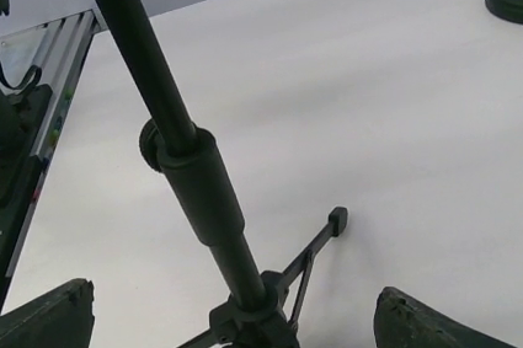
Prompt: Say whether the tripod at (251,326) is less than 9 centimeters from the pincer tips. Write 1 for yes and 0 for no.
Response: 1

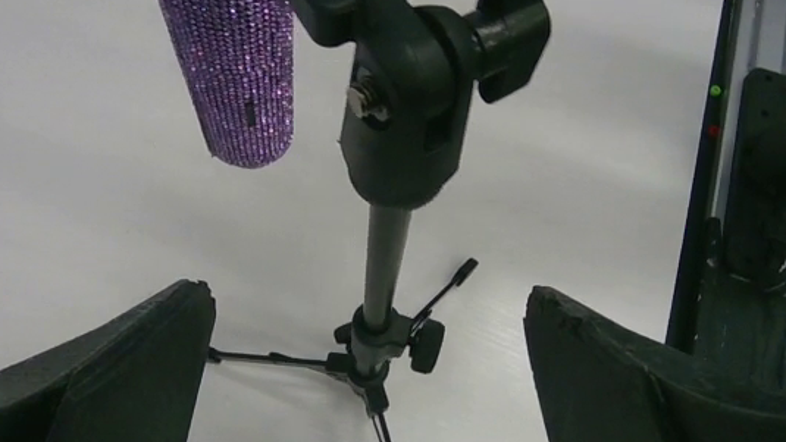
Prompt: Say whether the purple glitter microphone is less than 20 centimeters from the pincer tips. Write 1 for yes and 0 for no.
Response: 1

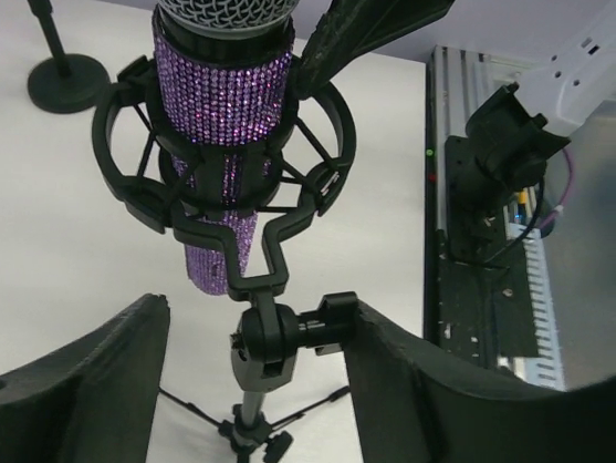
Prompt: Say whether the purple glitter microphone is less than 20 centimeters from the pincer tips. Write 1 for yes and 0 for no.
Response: 1

